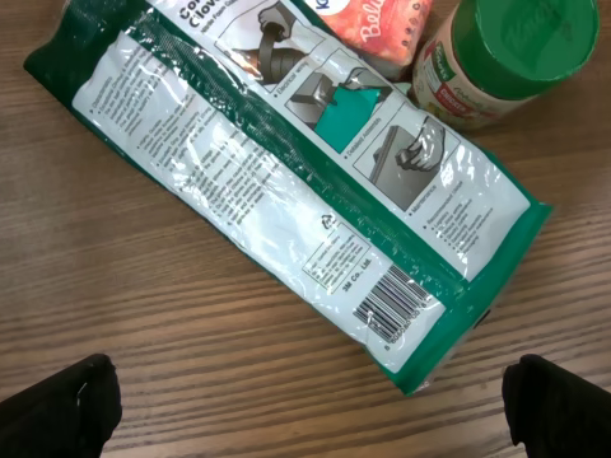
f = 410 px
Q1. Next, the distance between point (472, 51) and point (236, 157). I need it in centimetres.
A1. 12.9 centimetres

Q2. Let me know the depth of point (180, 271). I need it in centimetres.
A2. The camera is 25.1 centimetres from point (180, 271).

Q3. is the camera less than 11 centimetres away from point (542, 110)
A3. no

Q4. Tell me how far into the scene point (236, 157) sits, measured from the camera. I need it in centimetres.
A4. Somewhere near 21.9 centimetres.

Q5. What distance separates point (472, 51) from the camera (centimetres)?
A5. Estimated at 19.8 centimetres.

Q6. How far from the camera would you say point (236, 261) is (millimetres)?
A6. 254 millimetres from the camera.

